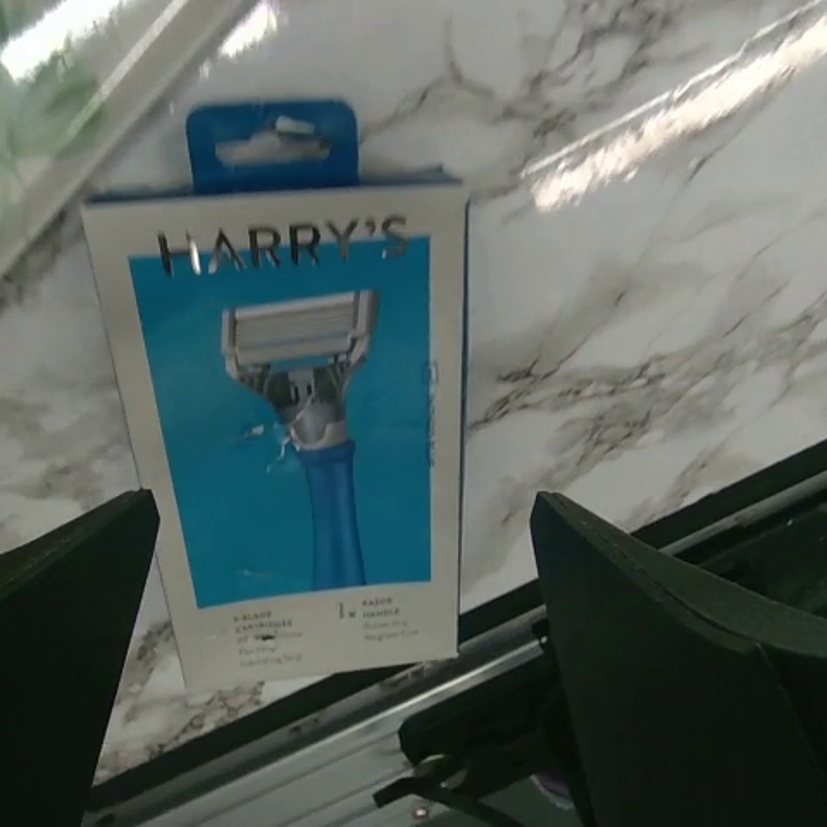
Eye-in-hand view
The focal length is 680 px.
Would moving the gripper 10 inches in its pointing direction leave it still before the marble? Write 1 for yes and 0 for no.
0
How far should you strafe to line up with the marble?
4.8 inches right, approximately.
